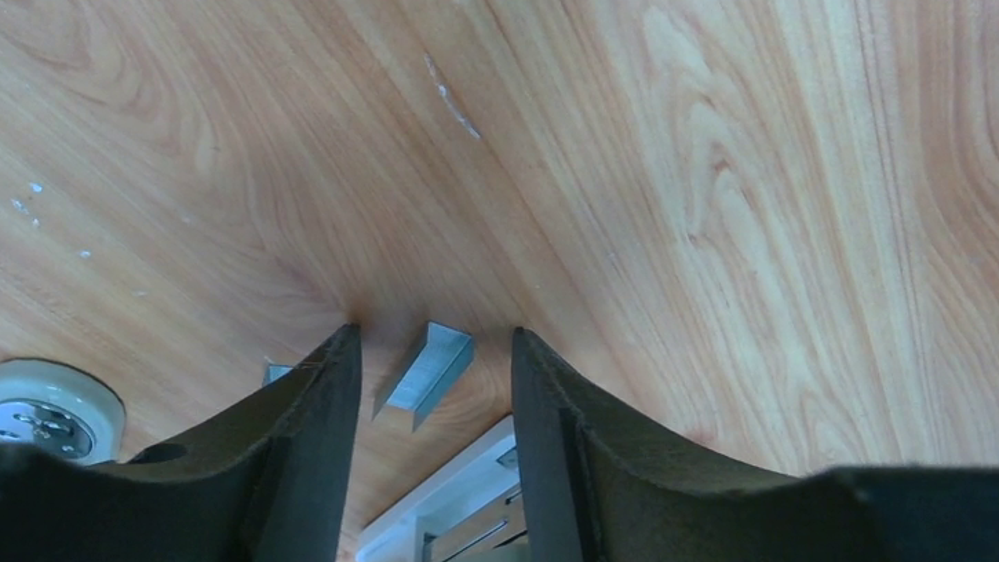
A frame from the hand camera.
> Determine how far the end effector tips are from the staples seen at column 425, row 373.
0.014 m
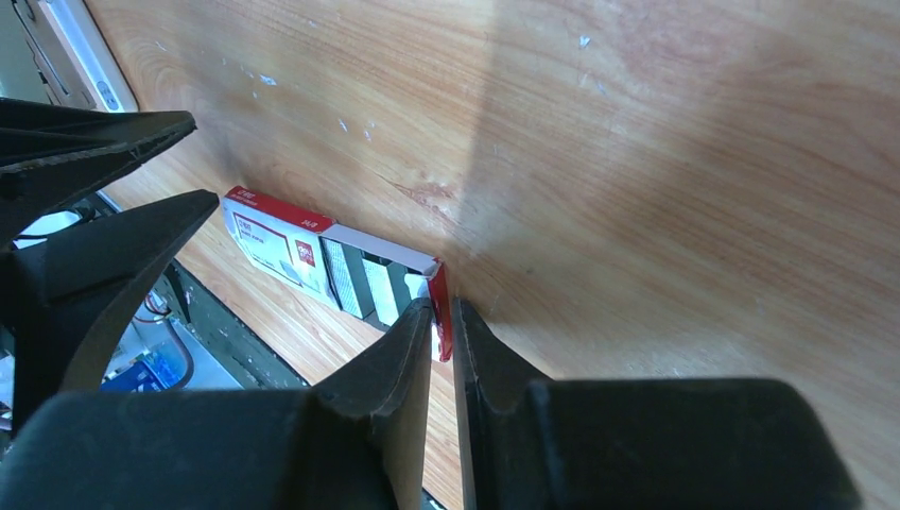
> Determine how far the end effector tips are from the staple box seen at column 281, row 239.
0.077 m
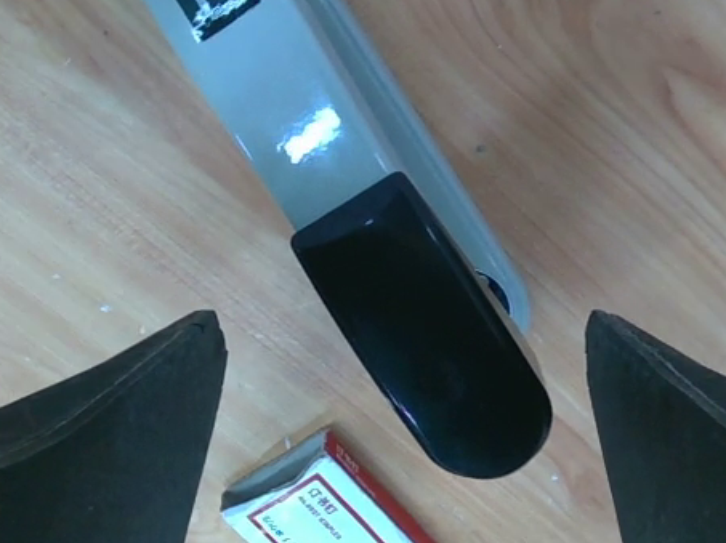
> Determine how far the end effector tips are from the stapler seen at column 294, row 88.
0.055 m
